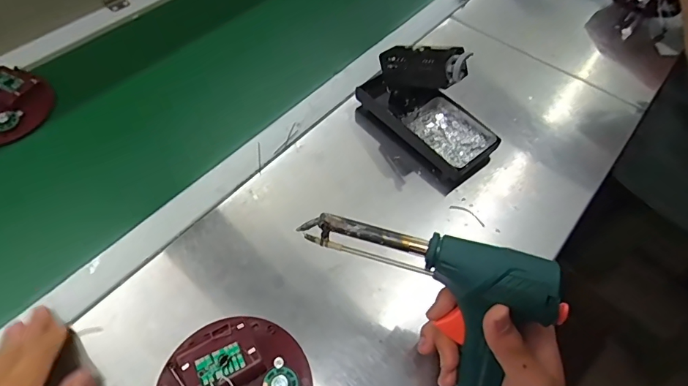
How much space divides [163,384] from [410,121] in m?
0.367

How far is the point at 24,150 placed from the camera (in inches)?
19.88

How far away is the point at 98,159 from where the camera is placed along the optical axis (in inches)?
21.42

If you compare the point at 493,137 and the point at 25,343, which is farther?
the point at 493,137

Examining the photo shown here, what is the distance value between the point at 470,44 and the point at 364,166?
0.326 meters

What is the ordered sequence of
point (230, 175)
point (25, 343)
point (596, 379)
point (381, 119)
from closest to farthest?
point (25, 343), point (230, 175), point (381, 119), point (596, 379)

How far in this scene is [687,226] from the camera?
0.757m

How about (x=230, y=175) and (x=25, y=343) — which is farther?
(x=230, y=175)

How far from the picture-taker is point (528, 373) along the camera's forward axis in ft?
0.916

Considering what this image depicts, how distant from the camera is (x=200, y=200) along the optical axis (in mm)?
446

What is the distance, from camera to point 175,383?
34.8 cm

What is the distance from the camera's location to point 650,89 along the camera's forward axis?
70.0 cm

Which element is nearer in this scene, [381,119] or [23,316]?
[23,316]

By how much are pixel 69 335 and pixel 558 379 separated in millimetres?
387

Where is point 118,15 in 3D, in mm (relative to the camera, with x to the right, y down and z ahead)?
(-327, -258, 630)

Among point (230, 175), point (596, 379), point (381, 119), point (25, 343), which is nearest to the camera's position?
point (25, 343)

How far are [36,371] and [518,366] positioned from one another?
0.331 metres

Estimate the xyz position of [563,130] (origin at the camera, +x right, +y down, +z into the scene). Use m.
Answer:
(0.322, -0.092, 0.638)

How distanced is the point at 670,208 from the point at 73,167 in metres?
0.923

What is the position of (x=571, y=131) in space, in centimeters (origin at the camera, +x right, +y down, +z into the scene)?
(33.3, -8.9, 63.3)

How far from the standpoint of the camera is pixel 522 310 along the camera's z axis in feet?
0.928

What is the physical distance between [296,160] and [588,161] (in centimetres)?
46.0

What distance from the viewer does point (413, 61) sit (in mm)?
468
